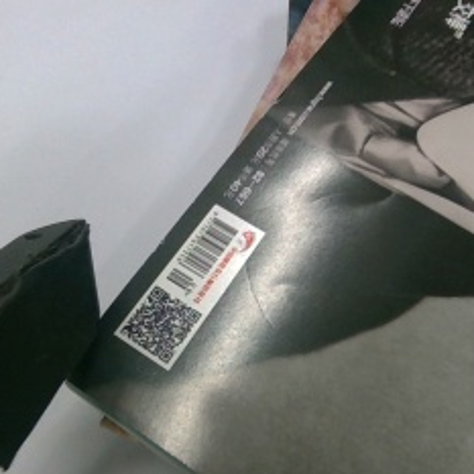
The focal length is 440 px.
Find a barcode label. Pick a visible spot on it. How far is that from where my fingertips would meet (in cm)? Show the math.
Where the fingertips would meet: at (313, 251), depth ≈ 11.2 cm
Barcode label: at (194, 277), depth ≈ 10.4 cm
Ahead = object depth - fingertip depth = 10.4 - 11.2 = -0.8 cm
Right of the fingertips ≈ -2.9 cm
Down from the fingertips ≈ 0.6 cm
Straight-line distance = sqrt(ahead^2 + right^2 + down^2) = sqrt((-0.8)^2 + (-2.9)^2 + 0.6^2) = 3.1 cm
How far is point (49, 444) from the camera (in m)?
0.113
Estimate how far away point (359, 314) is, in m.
0.103
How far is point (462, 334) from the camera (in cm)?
10.3
